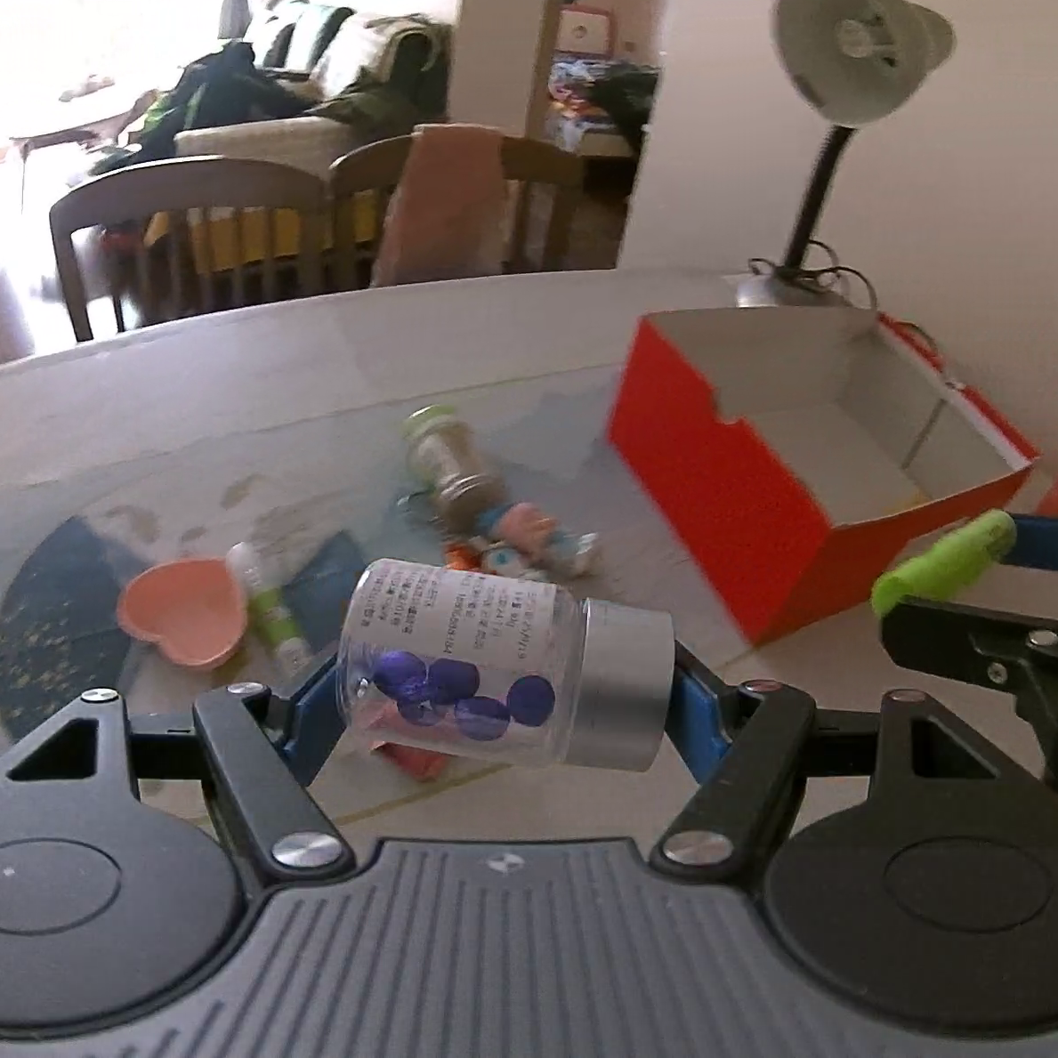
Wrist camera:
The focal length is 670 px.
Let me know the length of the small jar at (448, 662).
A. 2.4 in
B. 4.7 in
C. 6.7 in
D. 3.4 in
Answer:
A.
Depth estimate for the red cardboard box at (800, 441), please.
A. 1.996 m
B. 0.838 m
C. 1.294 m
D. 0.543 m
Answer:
D.
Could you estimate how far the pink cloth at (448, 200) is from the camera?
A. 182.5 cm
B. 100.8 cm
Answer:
B.
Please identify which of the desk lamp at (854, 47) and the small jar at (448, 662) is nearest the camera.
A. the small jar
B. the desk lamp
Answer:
A.
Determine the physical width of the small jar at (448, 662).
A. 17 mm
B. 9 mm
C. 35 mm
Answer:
C.
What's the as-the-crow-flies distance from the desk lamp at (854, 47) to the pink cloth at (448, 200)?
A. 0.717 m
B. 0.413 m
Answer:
A.
